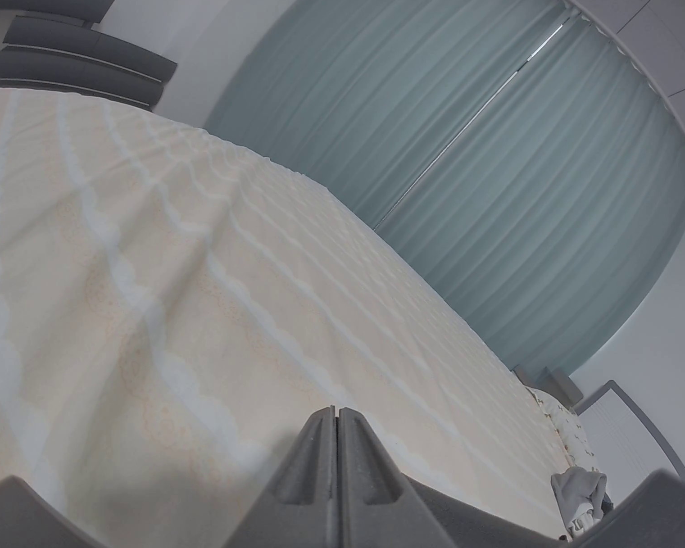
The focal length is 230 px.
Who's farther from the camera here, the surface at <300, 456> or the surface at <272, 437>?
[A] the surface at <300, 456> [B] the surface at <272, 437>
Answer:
B
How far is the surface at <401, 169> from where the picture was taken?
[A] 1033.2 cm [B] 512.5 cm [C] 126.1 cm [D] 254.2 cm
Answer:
C
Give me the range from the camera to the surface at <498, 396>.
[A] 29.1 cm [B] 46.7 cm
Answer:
B
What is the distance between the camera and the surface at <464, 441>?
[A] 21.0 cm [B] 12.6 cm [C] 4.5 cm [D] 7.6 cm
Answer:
A
